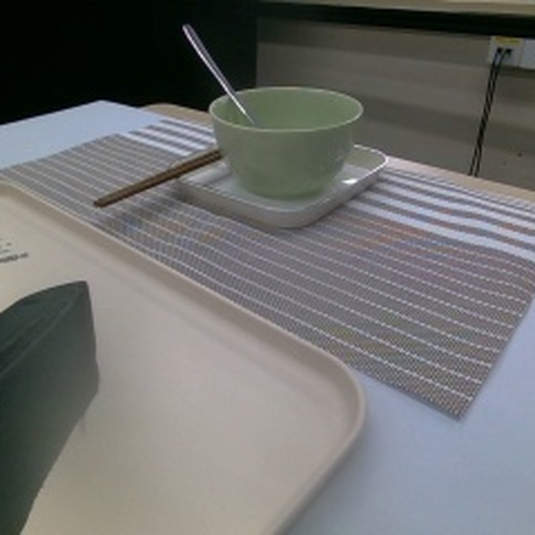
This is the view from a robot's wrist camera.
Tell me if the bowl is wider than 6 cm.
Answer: yes
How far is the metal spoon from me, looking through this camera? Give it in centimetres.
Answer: 42.0
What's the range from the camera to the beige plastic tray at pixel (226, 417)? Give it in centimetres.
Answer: 20.6
